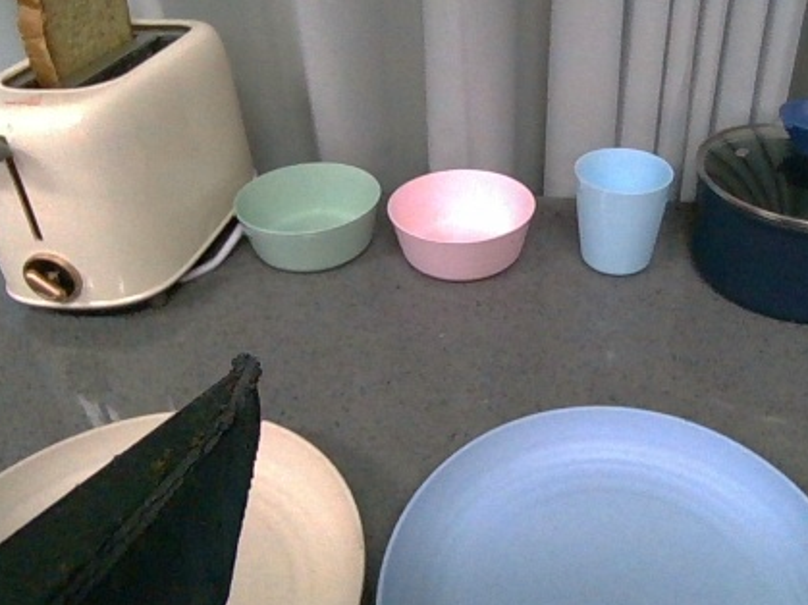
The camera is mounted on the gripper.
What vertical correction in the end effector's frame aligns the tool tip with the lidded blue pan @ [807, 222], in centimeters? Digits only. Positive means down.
18.3
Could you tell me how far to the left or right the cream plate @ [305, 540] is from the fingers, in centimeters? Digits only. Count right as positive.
-10.8
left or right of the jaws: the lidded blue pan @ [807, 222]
right
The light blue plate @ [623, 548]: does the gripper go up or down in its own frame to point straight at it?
down
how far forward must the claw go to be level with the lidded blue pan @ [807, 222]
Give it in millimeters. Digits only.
361
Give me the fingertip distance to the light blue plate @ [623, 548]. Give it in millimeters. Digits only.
320
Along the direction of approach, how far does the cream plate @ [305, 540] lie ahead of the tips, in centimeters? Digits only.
17.0
